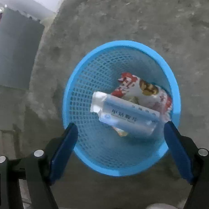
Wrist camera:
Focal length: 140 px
**Less than 1000 mm from the camera: is that where the point at <71, 51> is? (Y/N)**
Y

**hey which is further back, the point at <60, 199> or the point at <107, 66>**
The point at <60, 199>

**How far apart, point to point, are the point at <71, 51> and the point at <194, 3>?**
635 mm

**Tell me whether the point at <73, 167> is closer to the camera than the point at <194, 3>. (Y/N)**
N

**Determine the distance from the point at <60, 199> to the point at <93, 79>.**
771 mm

**Tell me how far into the scene the point at <93, 79> sits, measured from the camera.**
346 mm

